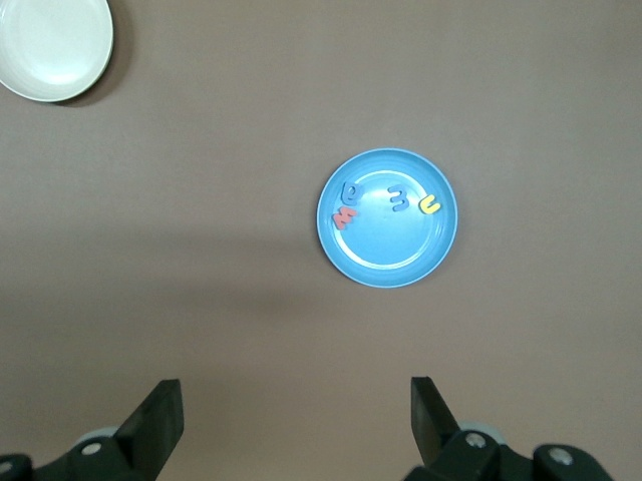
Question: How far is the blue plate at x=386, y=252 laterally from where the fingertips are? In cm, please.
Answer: 10.8 cm to the right

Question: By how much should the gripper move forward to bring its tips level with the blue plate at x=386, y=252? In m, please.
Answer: 0.409 m

